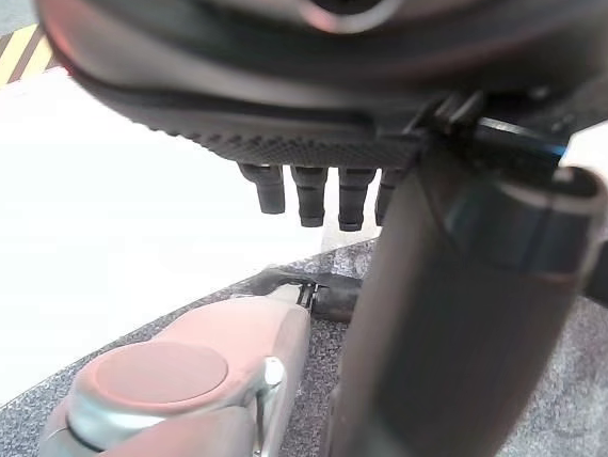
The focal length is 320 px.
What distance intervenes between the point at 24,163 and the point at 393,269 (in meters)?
0.674

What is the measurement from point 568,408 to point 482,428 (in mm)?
613

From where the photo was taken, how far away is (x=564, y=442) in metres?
0.467

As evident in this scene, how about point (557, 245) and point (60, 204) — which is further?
point (60, 204)

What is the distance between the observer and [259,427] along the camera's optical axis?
186 millimetres

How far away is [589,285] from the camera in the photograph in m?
0.427

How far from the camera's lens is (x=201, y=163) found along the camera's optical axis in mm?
534

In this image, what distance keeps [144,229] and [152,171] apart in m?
0.092

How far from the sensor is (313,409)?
19.10 inches

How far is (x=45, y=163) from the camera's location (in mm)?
547

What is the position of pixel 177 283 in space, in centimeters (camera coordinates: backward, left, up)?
(-51.6, 19.7, -8.7)

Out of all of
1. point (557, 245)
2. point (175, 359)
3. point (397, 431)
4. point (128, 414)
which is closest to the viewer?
point (557, 245)

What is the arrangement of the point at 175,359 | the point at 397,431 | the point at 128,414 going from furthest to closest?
the point at 175,359, the point at 128,414, the point at 397,431

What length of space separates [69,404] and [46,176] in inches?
20.09

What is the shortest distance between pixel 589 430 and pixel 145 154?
2.765 ft

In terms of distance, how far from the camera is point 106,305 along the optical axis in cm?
51.2

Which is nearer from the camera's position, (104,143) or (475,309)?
(475,309)

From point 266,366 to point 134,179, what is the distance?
1.433 ft

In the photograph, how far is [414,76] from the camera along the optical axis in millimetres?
51

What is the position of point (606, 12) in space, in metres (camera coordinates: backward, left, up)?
(-0.043, -0.042, 0.030)

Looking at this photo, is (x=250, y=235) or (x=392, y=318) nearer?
(x=392, y=318)

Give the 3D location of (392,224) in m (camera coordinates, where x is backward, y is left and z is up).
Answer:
(-0.071, -0.020, 0.001)

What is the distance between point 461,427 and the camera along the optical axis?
66mm
